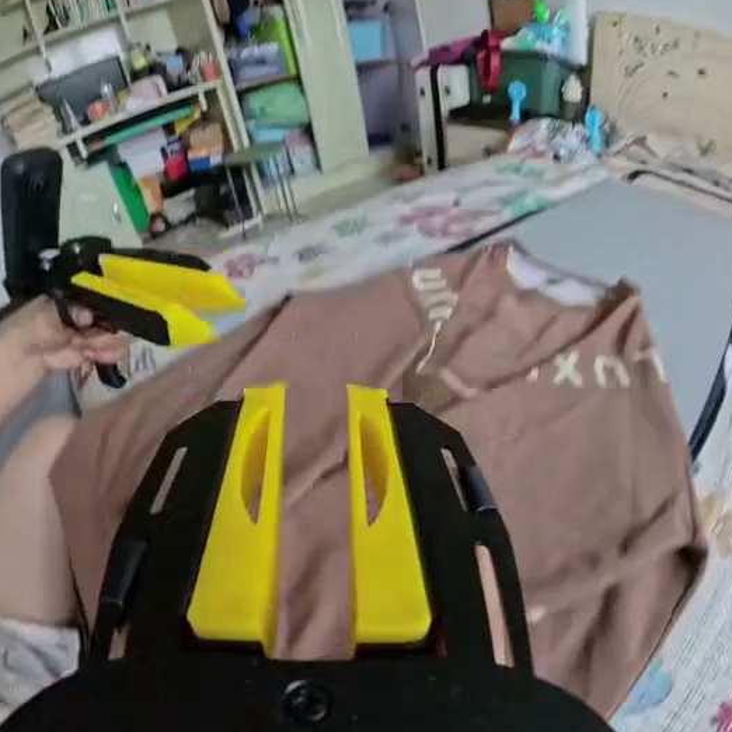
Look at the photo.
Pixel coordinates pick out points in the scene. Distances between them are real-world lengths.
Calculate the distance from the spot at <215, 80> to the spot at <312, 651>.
347.4 cm
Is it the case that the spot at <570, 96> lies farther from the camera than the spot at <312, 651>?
yes
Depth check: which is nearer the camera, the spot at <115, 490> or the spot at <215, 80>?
the spot at <115, 490>
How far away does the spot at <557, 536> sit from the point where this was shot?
40.1 cm
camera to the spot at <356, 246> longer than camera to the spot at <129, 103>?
no
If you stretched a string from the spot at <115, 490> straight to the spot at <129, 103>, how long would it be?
315.0 cm
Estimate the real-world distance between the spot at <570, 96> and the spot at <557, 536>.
280.5 cm
